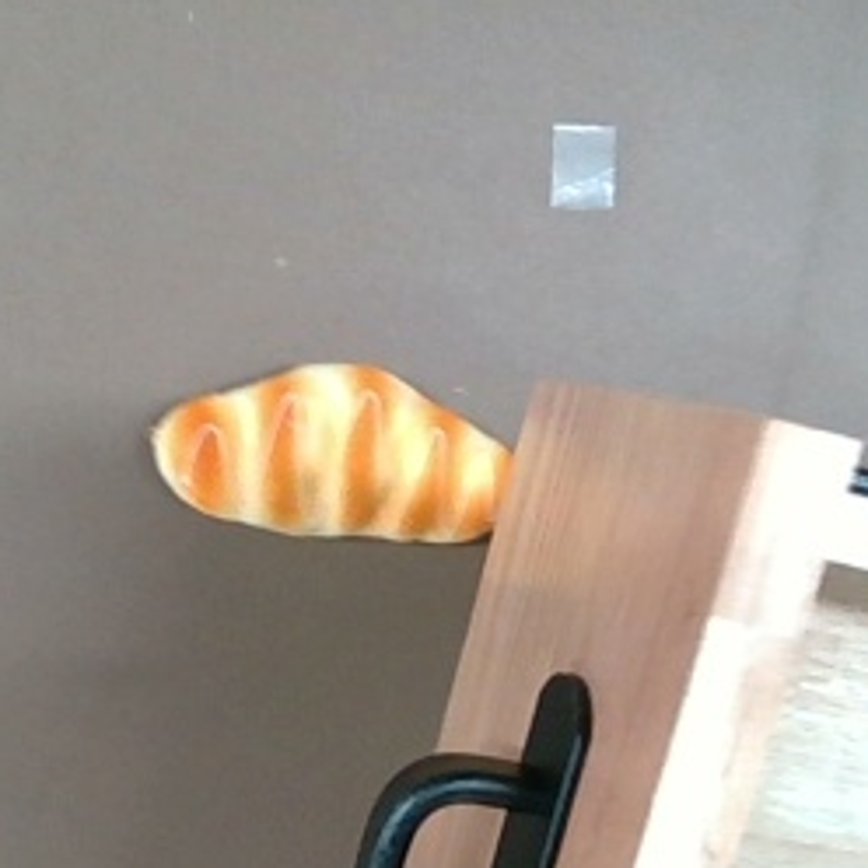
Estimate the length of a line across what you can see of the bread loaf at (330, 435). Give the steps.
Real size ~ 6.1 cm
Endpoints: (330, 365), (330, 537)
Size in the image = 537 - 365 = 172 px
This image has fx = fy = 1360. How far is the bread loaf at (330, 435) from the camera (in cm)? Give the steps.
Depth = focal length * real size / size in the image = 1360 * 6.1 / 172 = 48.2 cm
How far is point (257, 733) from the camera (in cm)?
53.4
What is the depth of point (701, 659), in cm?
21.6
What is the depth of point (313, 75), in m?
0.487
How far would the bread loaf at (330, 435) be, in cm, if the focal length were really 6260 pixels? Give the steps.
Depth = focal length * real size / size in the image = 6260 * 6.1 / 172 = 222.0 cm
